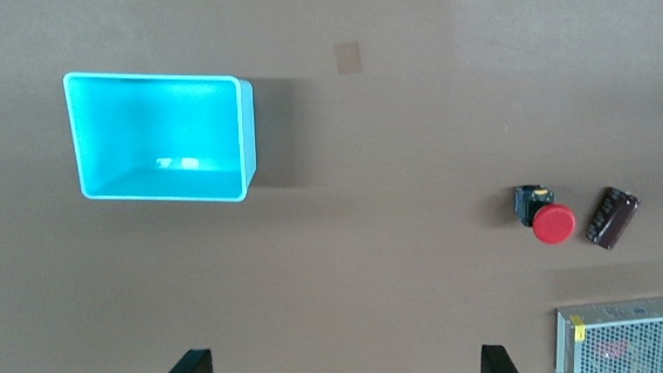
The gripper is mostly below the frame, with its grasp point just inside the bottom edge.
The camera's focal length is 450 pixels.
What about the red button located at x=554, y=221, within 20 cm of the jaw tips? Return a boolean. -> False
